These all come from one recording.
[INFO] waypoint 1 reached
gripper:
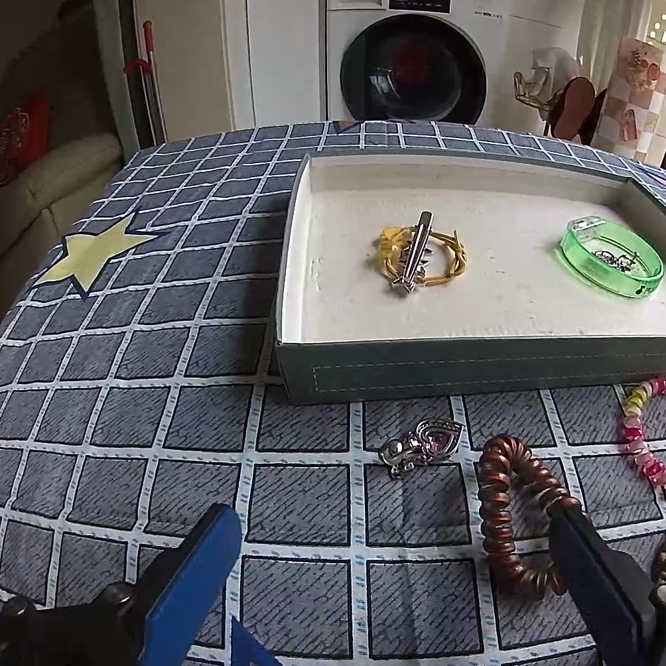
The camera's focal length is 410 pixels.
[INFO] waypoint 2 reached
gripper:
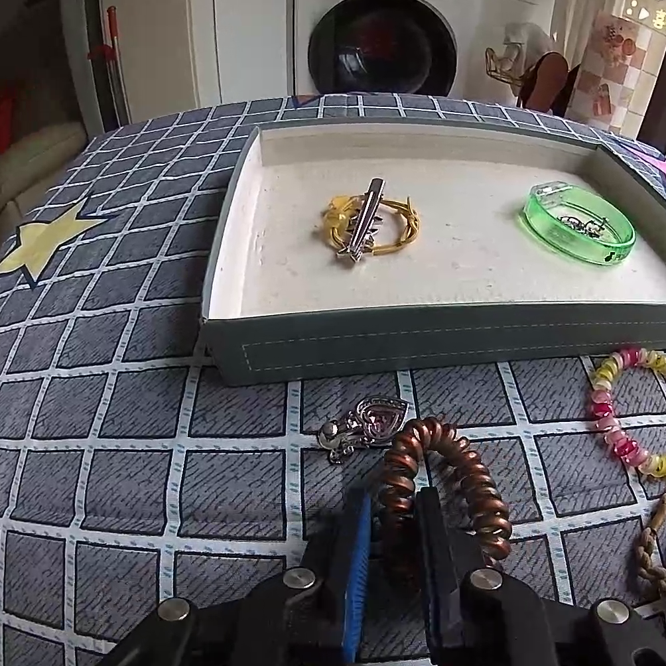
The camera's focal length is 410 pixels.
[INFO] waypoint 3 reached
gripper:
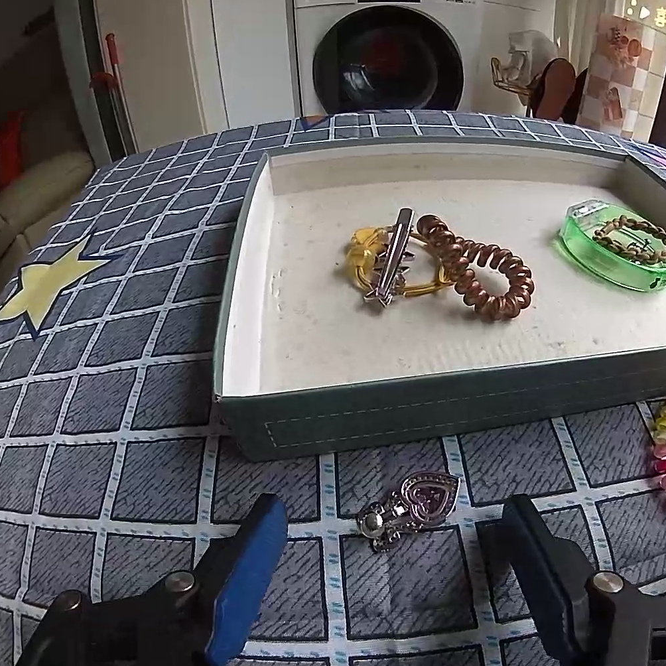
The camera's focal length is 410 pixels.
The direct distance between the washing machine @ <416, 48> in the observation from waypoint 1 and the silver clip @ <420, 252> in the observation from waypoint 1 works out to 1202 mm.
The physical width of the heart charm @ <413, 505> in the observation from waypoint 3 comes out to 16 mm.
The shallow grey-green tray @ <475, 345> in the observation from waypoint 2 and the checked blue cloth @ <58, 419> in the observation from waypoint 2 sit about 183 mm from each other.
